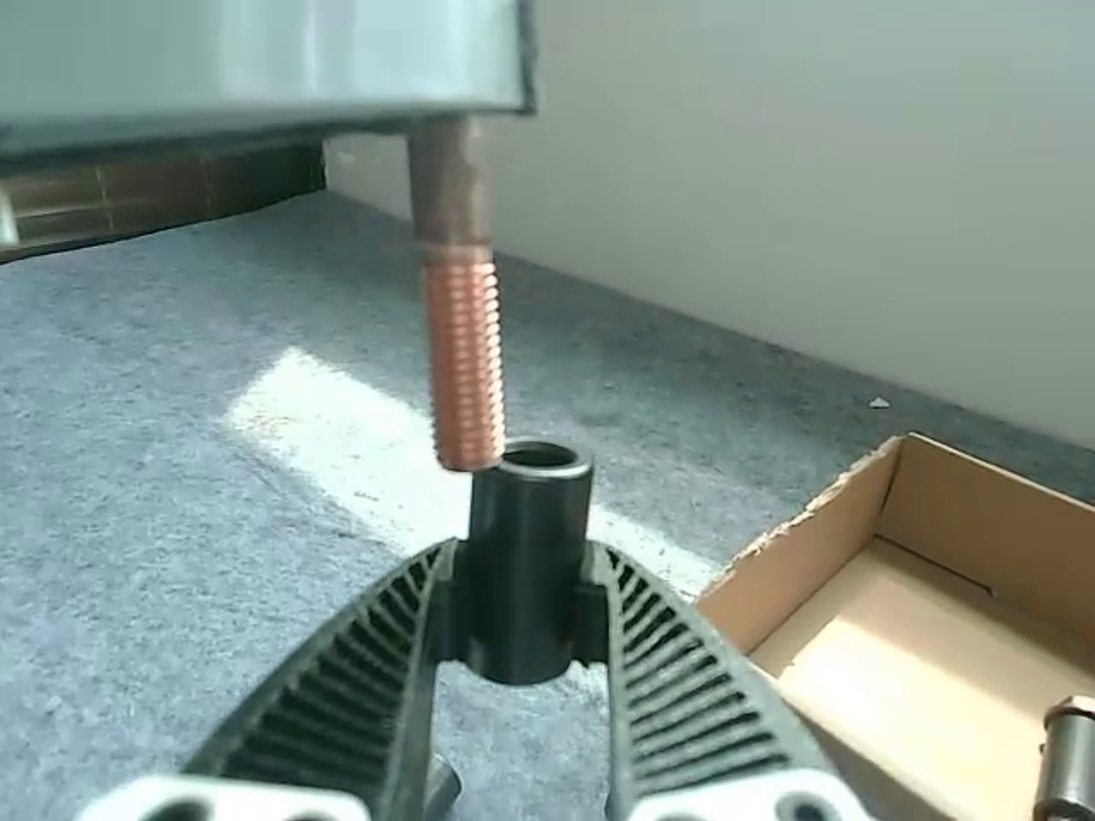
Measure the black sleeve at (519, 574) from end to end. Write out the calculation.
Physical size ≈ 3.7 cm
Endpoints: (511, 685), (531, 439)
Size in pixels = √((531 - 511)² + (685 - 439)²) = 247 px
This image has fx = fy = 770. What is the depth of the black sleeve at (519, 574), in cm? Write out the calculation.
Depth = focal length × physical size / size in pixels = 770 × 3.7 / 247 = 11.5 cm
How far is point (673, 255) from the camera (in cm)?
53.3
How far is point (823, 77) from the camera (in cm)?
42.8
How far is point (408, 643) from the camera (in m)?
0.098
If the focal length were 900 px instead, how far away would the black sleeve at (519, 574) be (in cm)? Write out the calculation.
Depth = focal length × physical size / size in pixels = 900 × 3.7 / 247 = 13.5 cm
